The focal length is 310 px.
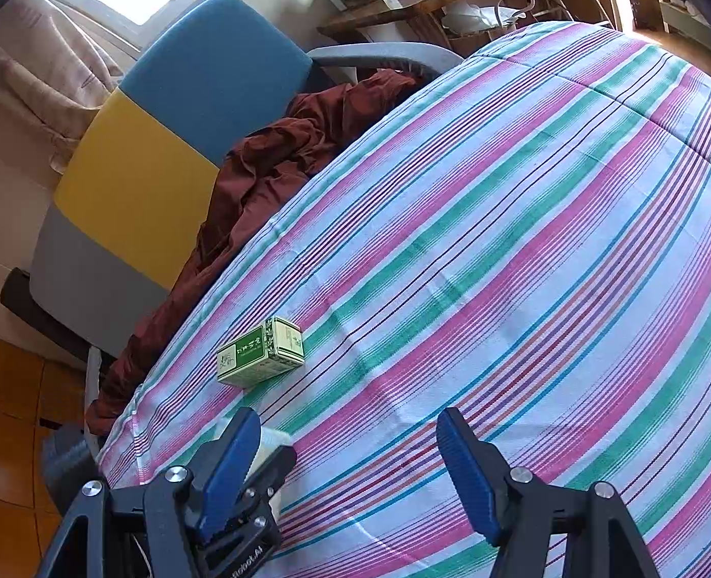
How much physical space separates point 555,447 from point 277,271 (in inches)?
10.25

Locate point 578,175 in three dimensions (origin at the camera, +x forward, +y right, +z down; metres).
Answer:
(0.168, 0.156, -0.086)

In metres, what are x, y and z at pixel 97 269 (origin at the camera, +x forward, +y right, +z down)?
(0.695, -0.763, -0.085)

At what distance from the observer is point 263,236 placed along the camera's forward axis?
0.329 meters

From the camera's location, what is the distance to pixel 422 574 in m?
0.114

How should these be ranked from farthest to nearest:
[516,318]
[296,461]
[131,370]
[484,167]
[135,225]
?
[135,225] > [131,370] > [484,167] > [296,461] > [516,318]

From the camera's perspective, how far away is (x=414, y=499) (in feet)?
0.462

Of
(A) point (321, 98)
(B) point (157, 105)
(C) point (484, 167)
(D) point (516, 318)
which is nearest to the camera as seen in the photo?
(D) point (516, 318)

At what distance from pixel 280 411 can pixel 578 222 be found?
24.8cm

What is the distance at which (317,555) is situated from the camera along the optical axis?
14.7 centimetres

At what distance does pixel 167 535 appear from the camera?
4.2cm

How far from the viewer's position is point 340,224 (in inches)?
10.54

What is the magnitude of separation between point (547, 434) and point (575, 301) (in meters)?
0.074

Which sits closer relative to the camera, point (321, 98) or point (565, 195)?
point (565, 195)

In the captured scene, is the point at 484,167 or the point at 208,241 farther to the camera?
the point at 208,241

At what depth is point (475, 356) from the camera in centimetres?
16.3

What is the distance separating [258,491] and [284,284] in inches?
6.90

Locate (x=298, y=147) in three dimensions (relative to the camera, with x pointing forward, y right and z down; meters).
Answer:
(0.460, -0.090, -0.230)

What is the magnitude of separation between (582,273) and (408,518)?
17.1 centimetres

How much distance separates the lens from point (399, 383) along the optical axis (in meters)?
0.179

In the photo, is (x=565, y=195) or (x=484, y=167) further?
(x=484, y=167)

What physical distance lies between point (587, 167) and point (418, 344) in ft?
0.591

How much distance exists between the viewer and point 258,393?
0.236m
